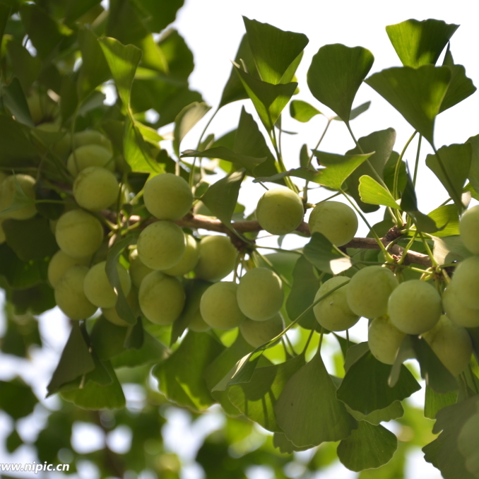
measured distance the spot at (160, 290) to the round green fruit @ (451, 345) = 17 centimeters
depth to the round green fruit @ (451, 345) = 31 centimeters
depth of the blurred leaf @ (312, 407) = 36 centimeters
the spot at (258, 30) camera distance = 36 centimeters
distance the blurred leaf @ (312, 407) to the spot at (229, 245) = 11 centimeters
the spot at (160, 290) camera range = 39 centimeters
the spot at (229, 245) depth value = 41 centimeters
